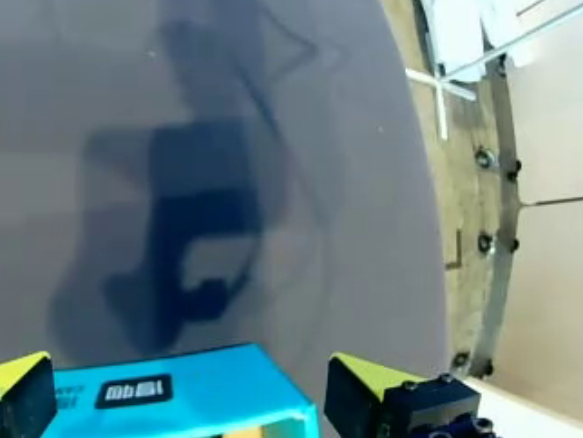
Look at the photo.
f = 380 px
Question: Please compare the spot at [348, 324] and the spot at [84, 143] and say which is nearer to the camera.
Answer: the spot at [84, 143]

Question: Is the spot at [265, 230] nearer to the camera than the spot at [424, 312], or the other way round?
Answer: the spot at [265, 230]

Question: Need depth of the spot at [219, 133] from the camera.
Answer: 0.344 metres

Question: Estimate the distance between the camera and the spot at [6, 136].
Answer: 0.276 metres

Question: How far away from the viewer does the spot at [105, 26] sit?
Answer: 0.312 metres

Question: How far is it from the spot at [105, 26] over to the spot at [424, 312]?
Answer: 0.455 metres

